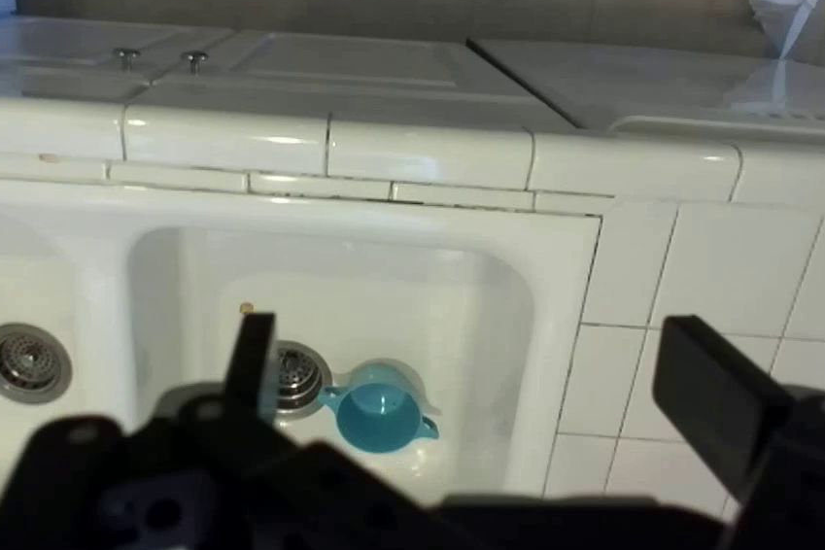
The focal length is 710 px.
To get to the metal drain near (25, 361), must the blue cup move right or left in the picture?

left

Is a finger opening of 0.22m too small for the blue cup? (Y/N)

N

